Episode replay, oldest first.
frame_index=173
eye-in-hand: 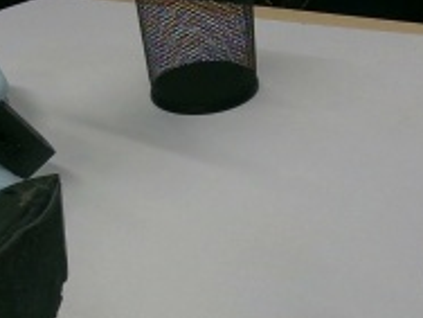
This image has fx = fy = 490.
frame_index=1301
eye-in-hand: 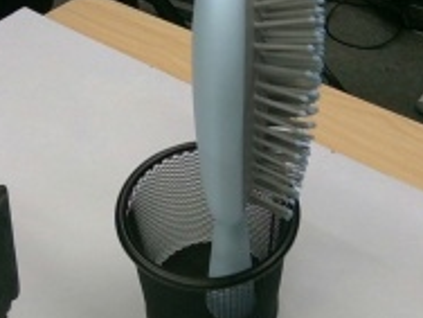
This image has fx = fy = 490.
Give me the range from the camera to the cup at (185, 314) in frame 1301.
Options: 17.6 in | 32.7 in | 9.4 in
9.4 in

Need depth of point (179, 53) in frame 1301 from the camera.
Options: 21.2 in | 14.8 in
21.2 in

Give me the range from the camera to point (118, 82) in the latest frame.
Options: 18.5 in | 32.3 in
18.5 in

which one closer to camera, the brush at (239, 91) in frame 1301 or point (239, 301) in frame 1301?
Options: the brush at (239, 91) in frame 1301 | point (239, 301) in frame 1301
the brush at (239, 91) in frame 1301

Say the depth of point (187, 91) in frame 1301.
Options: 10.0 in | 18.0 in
18.0 in

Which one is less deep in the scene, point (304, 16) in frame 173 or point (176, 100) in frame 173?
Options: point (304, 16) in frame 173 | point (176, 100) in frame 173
point (176, 100) in frame 173

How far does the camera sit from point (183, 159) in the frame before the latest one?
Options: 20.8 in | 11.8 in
11.8 in

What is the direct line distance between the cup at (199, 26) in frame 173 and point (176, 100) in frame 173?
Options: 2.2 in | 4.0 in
2.2 in

